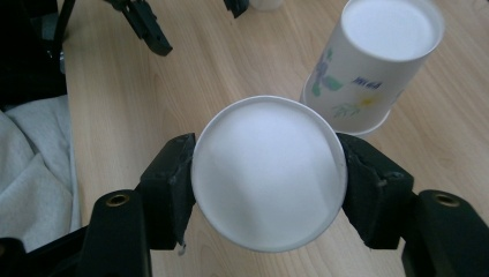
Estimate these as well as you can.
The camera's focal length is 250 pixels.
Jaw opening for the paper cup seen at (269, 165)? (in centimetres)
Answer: about 4.6 centimetres
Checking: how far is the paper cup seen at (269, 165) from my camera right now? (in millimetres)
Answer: about 76 millimetres
